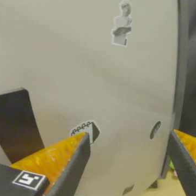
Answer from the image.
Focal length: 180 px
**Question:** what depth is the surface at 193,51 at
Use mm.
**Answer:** 662 mm

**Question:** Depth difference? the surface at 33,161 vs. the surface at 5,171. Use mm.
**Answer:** 25 mm

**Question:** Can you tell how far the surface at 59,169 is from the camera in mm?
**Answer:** 103 mm

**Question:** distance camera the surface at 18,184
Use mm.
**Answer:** 74 mm

